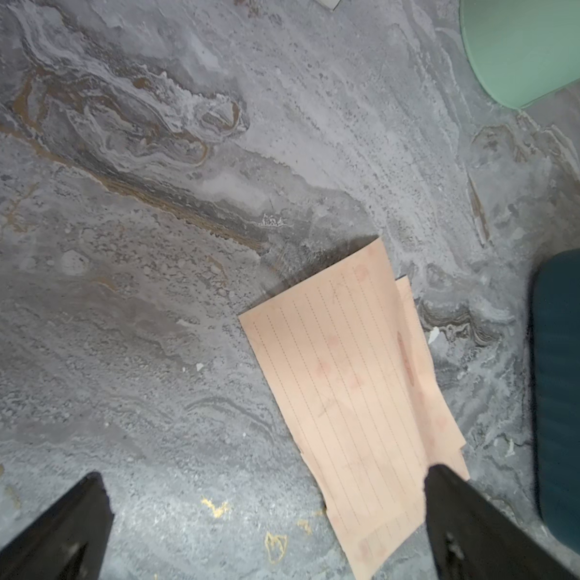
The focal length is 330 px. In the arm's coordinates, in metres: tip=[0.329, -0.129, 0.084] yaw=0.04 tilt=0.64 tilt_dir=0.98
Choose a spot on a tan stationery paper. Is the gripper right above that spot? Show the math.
Tan stationery paper: at (338, 343)
Spot straight below the gripper: (209, 410)
Offset right in the picture: about 0.073 m
Offset up in the picture: about 0.028 m
Picture right, in the arm's axes = (cos(yaw), sin(yaw)) = (cos(0.04), sin(0.04)) = (0.999, 0.040)
Picture up, in the arm's axes = (-sin(yaw), cos(yaw)) = (-0.040, 0.999)
Move = offset right * picture right + offset up * picture up = 0.073 * (0.999, 0.040) + 0.028 * (-0.040, 0.999) = (0.072, 0.031) m
Goal = tip + move = (0.329, -0.129) + (0.072, 0.031) = (0.401, -0.098) m
Length of the move = sqrt(0.072^2 + 0.031^2) = 0.078 m
Lined up (within 0.02 m)? 0.078 >= 0.02, so no
